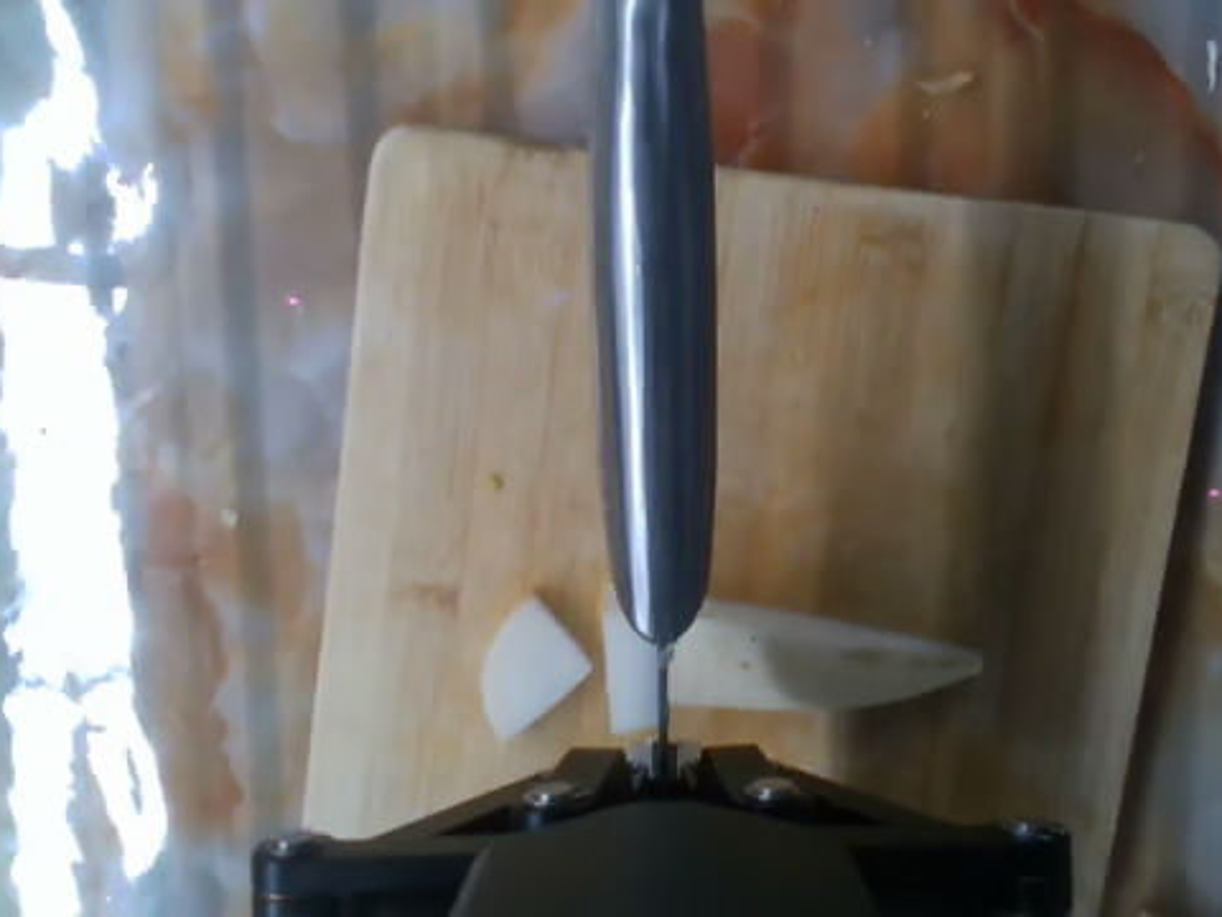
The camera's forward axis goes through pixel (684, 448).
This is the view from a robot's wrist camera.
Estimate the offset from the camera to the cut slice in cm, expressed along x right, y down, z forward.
(-4.4, 6.3, 32.8)
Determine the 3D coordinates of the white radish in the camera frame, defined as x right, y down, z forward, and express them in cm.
(3.7, 5.9, 31.4)
